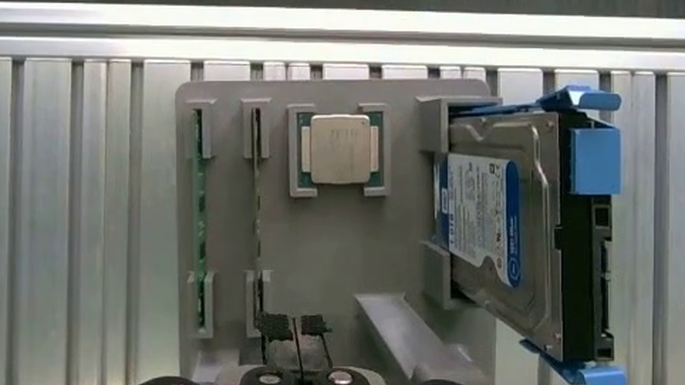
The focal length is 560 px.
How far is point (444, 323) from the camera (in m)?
0.369
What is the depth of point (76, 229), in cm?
36.8
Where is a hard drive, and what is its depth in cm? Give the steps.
Location: (523, 237)
Endpoints: (522, 113), (525, 337)
Size in pixels = √((525 - 522)² + (337 - 113)²) = 224 px
Actual size ≈ 10.0 cm
Depth = focal length · actual size / size in pixels = 560 · 10.0 / 224 = 25.0 cm
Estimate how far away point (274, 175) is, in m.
0.366
